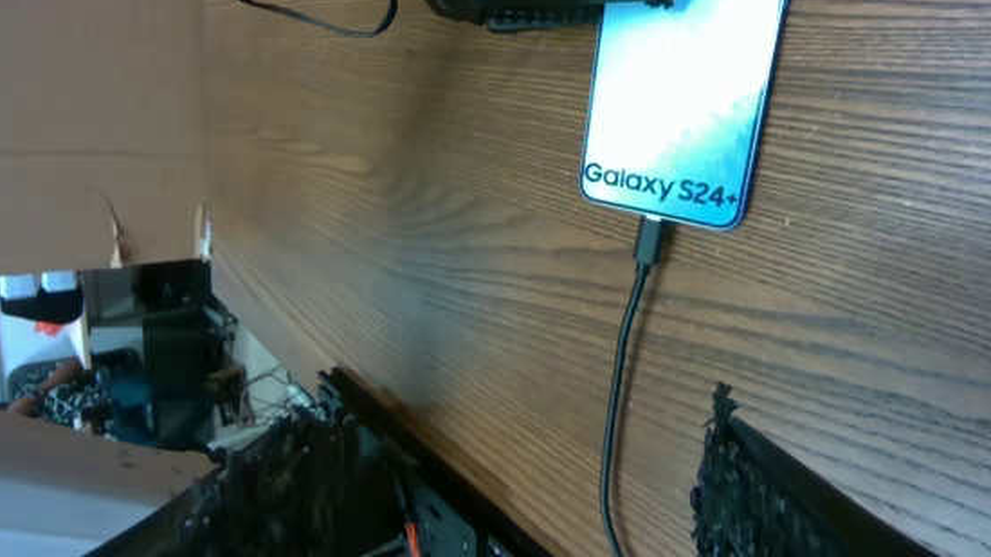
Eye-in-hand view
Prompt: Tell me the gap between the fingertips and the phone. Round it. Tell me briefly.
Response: roughly 20 centimetres

